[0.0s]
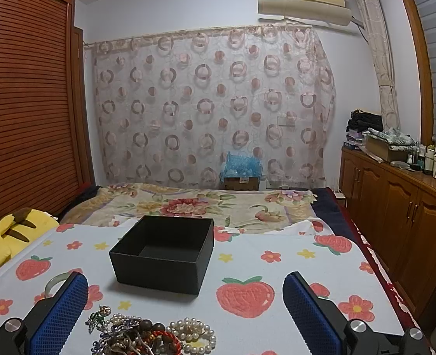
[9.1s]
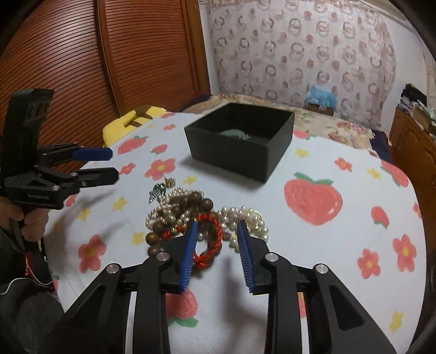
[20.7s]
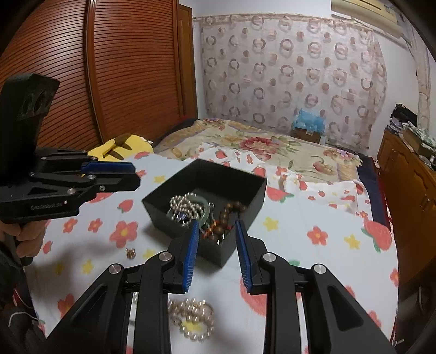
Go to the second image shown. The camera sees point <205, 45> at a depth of 1700 millimeters.
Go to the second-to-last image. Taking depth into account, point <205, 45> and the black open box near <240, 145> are 2389 millimeters apart.
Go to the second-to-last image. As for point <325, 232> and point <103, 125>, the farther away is point <103, 125>.
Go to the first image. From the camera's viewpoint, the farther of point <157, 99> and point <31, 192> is point <157, 99>.
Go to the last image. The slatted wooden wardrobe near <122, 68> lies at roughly 682 millimeters from the camera.
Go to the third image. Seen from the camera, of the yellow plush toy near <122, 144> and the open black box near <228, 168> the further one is the yellow plush toy.
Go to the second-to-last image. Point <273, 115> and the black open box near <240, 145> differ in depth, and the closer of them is the black open box near <240, 145>.
